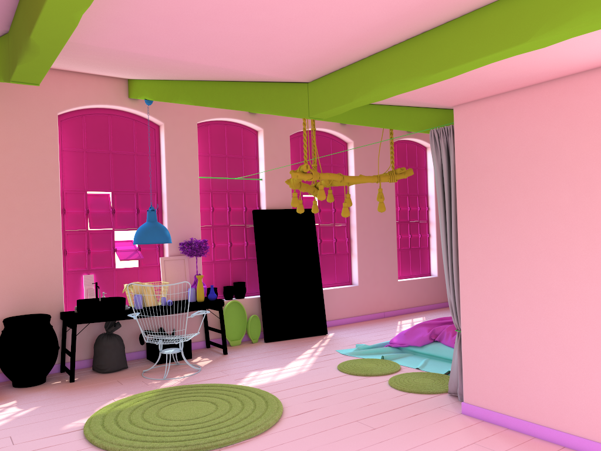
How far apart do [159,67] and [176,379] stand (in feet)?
12.8

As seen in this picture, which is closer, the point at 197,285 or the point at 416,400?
the point at 416,400

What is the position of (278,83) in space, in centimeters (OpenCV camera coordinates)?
(-18, -124, 436)

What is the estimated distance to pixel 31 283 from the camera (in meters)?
6.90

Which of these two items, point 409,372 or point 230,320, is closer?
point 409,372

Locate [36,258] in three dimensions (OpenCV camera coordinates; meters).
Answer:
(-3.52, 0.35, 6.93)

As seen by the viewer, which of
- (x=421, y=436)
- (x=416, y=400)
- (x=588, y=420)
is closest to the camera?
(x=588, y=420)

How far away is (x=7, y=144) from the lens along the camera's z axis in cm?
677

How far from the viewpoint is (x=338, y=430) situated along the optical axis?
15.2 feet

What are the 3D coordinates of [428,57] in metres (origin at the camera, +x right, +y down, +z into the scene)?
(0.75, -1.01, 3.04)

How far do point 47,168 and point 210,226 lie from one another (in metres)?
2.63

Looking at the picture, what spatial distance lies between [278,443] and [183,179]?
4829mm

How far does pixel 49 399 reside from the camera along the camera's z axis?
588cm

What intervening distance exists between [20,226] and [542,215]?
20.4ft

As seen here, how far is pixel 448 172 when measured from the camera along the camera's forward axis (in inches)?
207

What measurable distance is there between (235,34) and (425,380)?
4.50m

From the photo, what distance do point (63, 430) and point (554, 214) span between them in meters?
4.76

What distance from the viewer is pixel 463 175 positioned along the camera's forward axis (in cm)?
489

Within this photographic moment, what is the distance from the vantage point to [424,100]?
4680mm

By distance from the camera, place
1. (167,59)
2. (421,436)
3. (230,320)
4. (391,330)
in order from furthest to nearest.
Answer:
(391,330) → (230,320) → (421,436) → (167,59)

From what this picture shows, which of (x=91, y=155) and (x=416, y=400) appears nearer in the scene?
(x=416, y=400)

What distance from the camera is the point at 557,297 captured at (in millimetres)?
4184

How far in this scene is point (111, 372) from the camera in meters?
6.91
